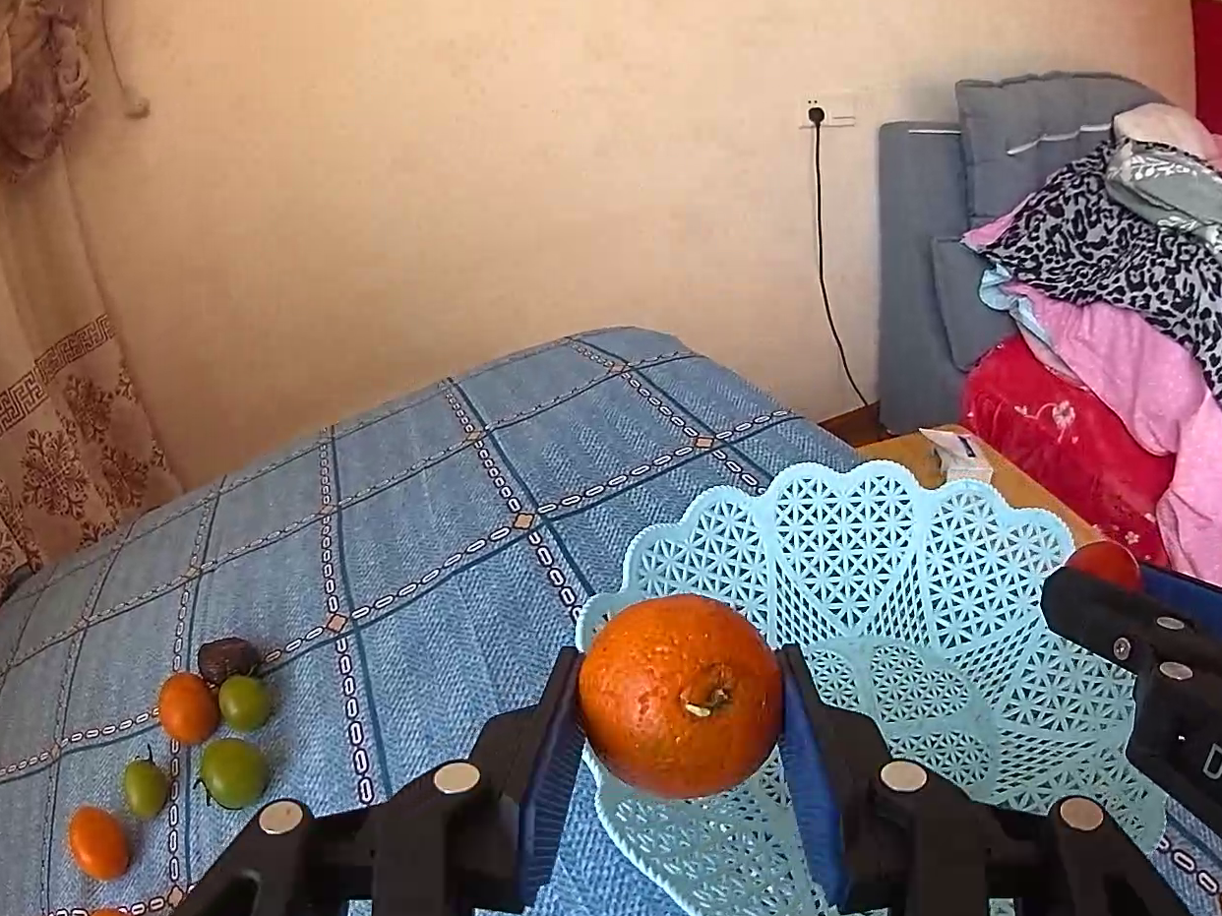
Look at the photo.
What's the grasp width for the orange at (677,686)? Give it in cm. 3.5 cm
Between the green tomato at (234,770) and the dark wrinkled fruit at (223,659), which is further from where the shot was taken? the dark wrinkled fruit
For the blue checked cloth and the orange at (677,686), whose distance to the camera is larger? the blue checked cloth
